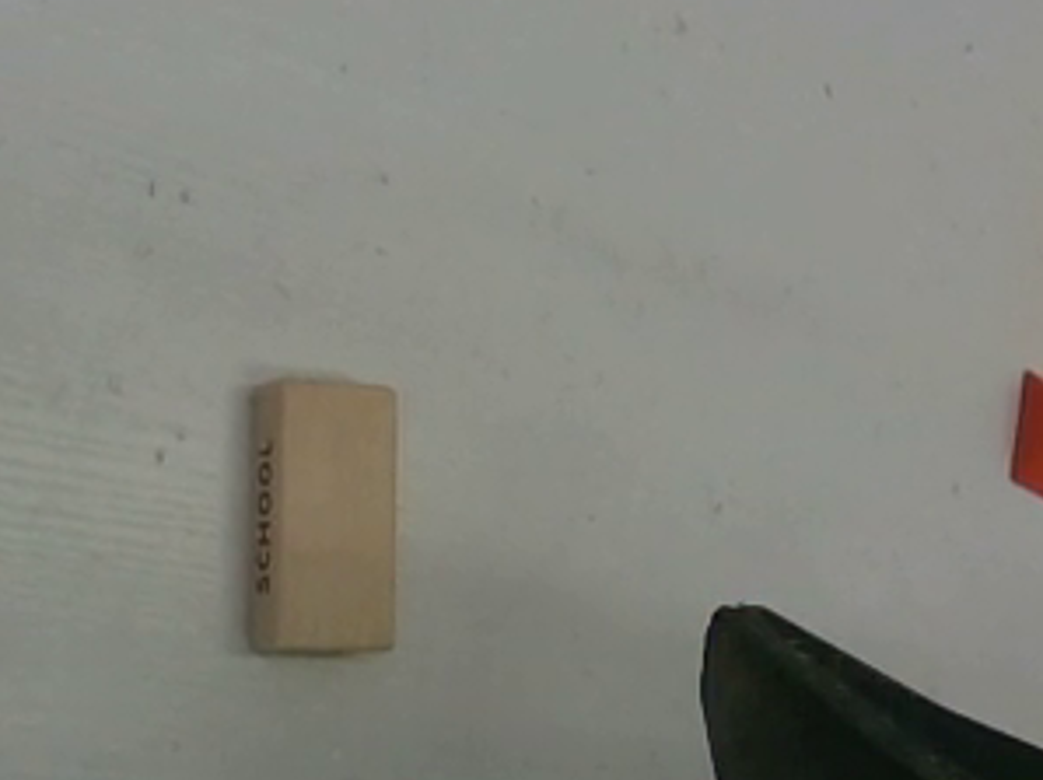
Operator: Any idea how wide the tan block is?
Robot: 3.2 centimetres
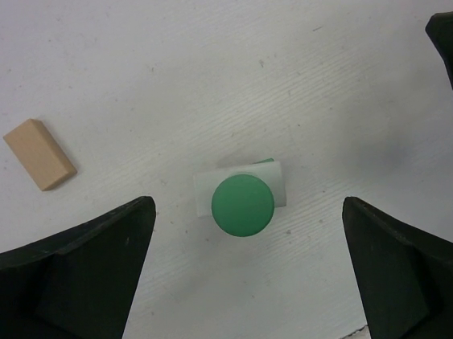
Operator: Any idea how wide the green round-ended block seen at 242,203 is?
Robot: 3.4 centimetres
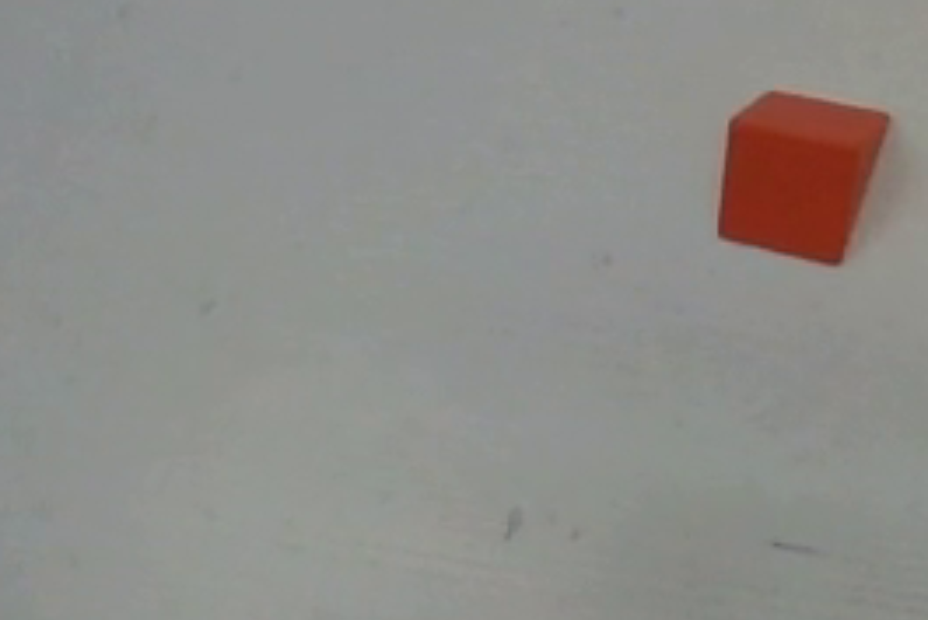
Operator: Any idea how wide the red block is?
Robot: 3.1 centimetres
